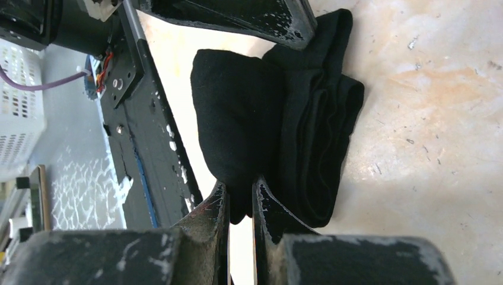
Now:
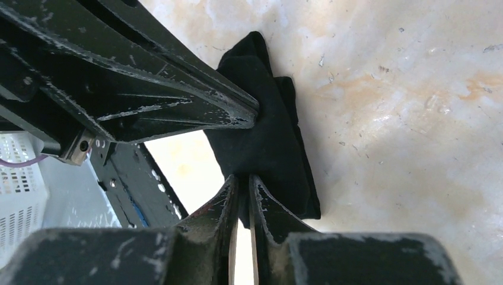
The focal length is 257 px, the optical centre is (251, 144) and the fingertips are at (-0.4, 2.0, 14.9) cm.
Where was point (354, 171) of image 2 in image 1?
[416, 175]
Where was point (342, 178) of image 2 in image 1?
[398, 180]
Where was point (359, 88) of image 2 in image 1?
[453, 82]
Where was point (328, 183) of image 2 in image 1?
[379, 183]
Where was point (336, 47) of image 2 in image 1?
[437, 30]
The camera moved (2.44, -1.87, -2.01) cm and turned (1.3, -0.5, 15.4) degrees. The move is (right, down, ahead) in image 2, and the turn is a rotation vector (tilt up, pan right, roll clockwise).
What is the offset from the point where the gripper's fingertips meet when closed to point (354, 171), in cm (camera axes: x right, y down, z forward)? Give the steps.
Same point in image 1: (416, 175)
Lens distortion: small
Corrected for the turn = (416, 175) rotated by (-1.3, 0.5, -15.4) degrees = (422, 135)
Disparity in x = 422 - 354 = 68 px
Pixels from centre = 422 - 251 = 171 px
Depth = (focal length · move right - pixels from centre · move ahead) / disparity = (257 · 2.44 - 171 · (-2.01)) / 68 = (627.08 - (-343.71)) / 68 = 970.79 / 68 = 14.3 cm
Right of the camera = (x - centre x) · depth / focal length = (354 - 251) · 14.3 / 257 = 5.7 cm
Down from the camera = (y - centre y) · depth / focal length = (171 - 144) · 14.3 / 257 = 1.5 cm
From the fingertips = (right, down, depth) - fingertips = (5.7, 1.5, 14.3) - (-0.4, 2.0, 14.9) = (6.1, -0.5, -0.6) cm
Would closing now pinch that exact spot? no
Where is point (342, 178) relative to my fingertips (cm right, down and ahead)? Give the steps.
Same point in image 1: (398, 180)
Lens distortion: small
Corrected for the turn = (398, 180) rotated by (-1.3, 0.5, -15.4) degrees = (406, 145)
Disparity in x = 406 - 342 = 64 px
Pixels from centre = 406 - 251 = 155 px
Depth = (focal length · move right - pixels from centre · move ahead) / disparity = (257 · 2.44 - 155 · (-2.01)) / 64 = (627.08 - (-311.55)) / 64 = 938.63 / 64 = 14.7 cm
Right of the camera = (x - centre x) · depth / focal length = (342 - 251) · 14.7 / 257 = 5.2 cm
Down from the camera = (y - centre y) · depth / focal length = (178 - 144) · 14.7 / 257 = 1.9 cm
From the fingertips = (right, down, depth) - fingertips = (5.2, 1.9, 14.7) - (-0.4, 2.0, 14.9) = (5.6, -0.1, -0.2) cm
Would closing now pinch that exact spot? no
